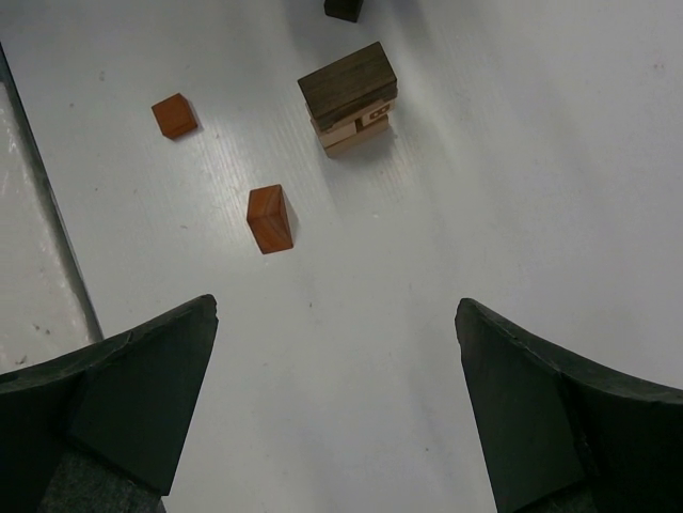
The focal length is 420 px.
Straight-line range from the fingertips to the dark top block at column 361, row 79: 178 millimetres.
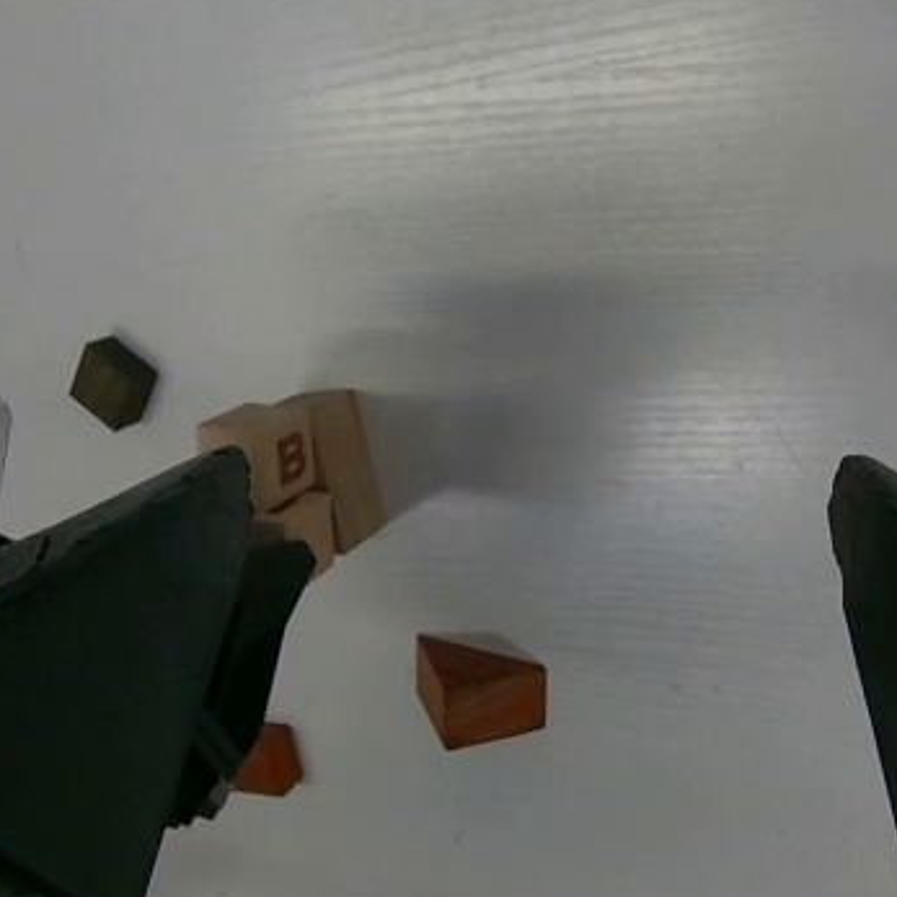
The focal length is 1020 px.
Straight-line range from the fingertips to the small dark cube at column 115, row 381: 346 millimetres.
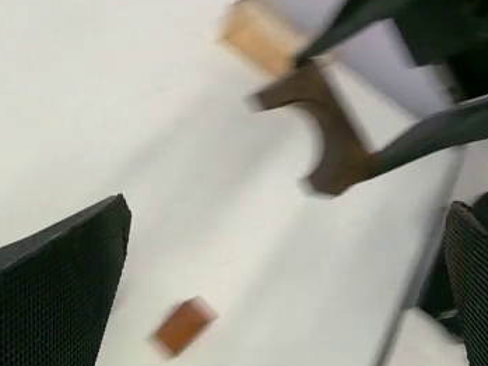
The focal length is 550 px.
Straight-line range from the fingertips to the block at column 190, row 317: 396 millimetres.
